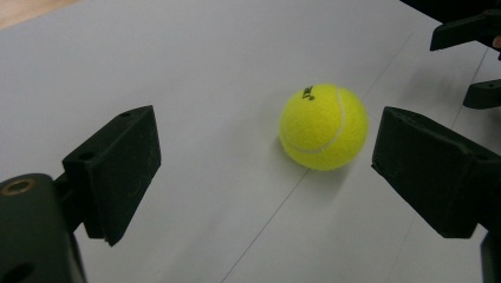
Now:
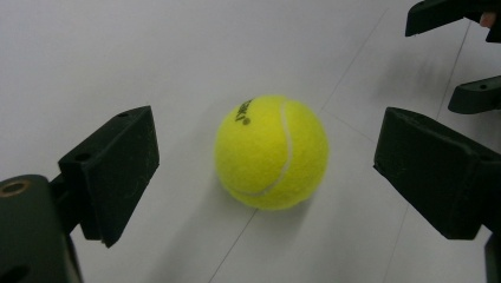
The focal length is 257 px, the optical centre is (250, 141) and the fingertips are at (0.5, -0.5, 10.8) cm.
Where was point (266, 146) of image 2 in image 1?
[327, 114]
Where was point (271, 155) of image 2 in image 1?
[330, 120]
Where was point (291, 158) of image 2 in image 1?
[344, 125]
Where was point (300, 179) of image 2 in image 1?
[349, 141]
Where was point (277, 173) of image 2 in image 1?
[333, 135]
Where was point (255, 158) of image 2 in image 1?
[318, 122]
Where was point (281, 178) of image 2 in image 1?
[336, 139]
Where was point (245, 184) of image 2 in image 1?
[307, 142]
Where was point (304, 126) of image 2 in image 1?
[353, 105]
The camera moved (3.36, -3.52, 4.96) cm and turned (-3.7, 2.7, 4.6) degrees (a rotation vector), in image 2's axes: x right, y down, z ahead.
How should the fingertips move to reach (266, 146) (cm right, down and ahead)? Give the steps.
Same point in image 1: (327, 114)
Lens distortion: small
With the camera's turn undone = (327, 114) rotated by (3.7, -2.7, -4.6) degrees = (312, 92)
Parallax in y = 92 - 146 = -54 px
Pixels from centre = 92 - 141 = -49 px
Depth = (focal length * move down - pixels from centre * move ahead) / parallax = (257 * (-3.52) - (-49) * 4.96) / (-54) = (-904.64 - (-243.04)) / (-54) = -661.6 / (-54) = 12.3 cm
Right of the camera = (x - centre x) * depth / focal length = (266 - 250) * 12.3 / 257 = 0.8 cm
Down from the camera = (y - centre y) * depth / focal length = (146 - 141) * 12.3 / 257 = 0.2 cm
From the fingertips = (right, down, depth) - fingertips = (0.8, 0.2, 12.3) - (0.5, -0.5, 10.8) = (0.3, 0.7, 1.5) cm
Between the fingers? maybe
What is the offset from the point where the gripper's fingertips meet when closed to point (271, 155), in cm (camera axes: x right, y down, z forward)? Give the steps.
Same point in image 1: (330, 120)
Lens distortion: small
With the camera's turn undone = (330, 120) rotated by (3.7, -2.7, -4.6) degrees = (315, 98)
Parallax in y = 98 - 155 = -57 px
Pixels from centre = 98 - 141 = -43 px
Depth = (focal length * move down - pixels from centre * move ahead) / parallax = (257 * (-3.52) - (-43) * 4.96) / (-57) = (-904.64 - (-213.28)) / (-57) = -691.36 / (-57) = 12.1 cm
Right of the camera = (x - centre x) * depth / focal length = (271 - 250) * 12.1 / 257 = 1.0 cm
Down from the camera = (y - centre y) * depth / focal length = (155 - 141) * 12.1 / 257 = 0.7 cm
From the fingertips = (right, down, depth) - fingertips = (1.0, 0.7, 12.1) - (0.5, -0.5, 10.8) = (0.5, 1.2, 1.3) cm
Between the fingers? maybe
